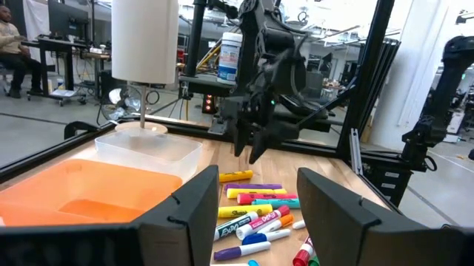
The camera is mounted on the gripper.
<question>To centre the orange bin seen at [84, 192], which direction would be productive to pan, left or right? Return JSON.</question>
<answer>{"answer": "left"}</answer>
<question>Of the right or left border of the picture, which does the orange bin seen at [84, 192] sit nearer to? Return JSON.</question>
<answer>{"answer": "left"}</answer>
